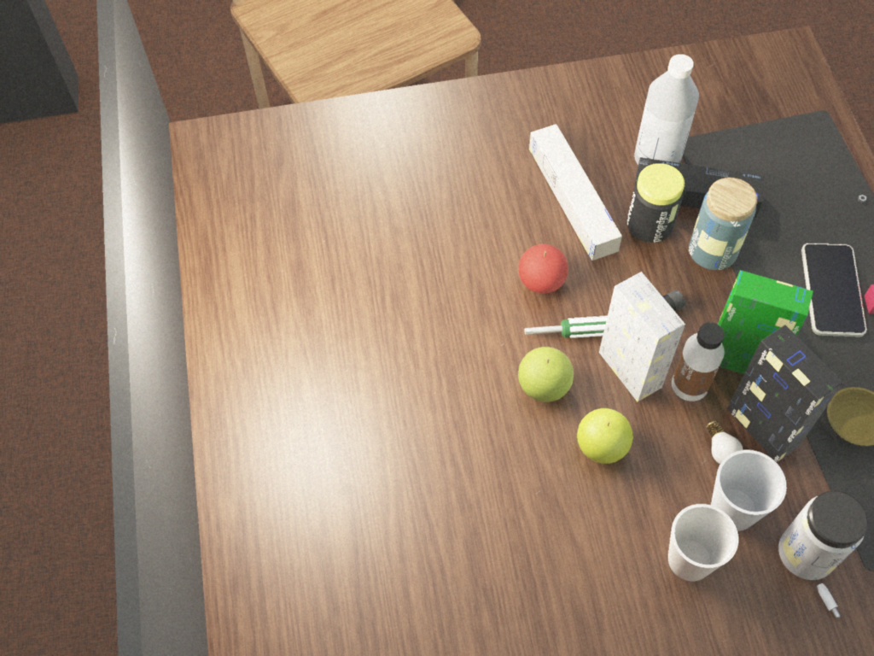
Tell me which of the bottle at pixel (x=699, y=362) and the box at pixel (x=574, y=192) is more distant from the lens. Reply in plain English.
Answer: The box is the farther one.
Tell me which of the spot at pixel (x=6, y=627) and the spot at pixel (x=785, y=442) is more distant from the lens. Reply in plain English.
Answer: The spot at pixel (x=6, y=627) is the farther one.
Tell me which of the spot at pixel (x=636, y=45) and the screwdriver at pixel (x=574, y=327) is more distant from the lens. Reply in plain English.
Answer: The spot at pixel (x=636, y=45) is the farther one.
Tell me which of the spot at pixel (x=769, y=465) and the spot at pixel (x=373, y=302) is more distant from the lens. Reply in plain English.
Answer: The spot at pixel (x=373, y=302) is the farther one.
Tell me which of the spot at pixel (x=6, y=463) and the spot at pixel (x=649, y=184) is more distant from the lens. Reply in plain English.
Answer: The spot at pixel (x=6, y=463) is the farther one.
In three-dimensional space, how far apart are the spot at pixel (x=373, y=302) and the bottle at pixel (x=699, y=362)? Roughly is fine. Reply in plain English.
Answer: Roughly 0.4 m in a straight line.
